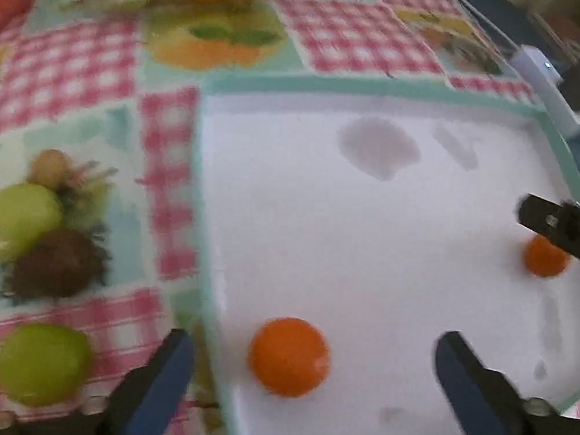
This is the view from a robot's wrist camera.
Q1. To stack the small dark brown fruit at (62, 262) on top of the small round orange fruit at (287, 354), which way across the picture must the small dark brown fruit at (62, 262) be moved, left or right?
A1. right

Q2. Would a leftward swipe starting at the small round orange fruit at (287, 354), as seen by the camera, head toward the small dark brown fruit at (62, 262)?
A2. yes

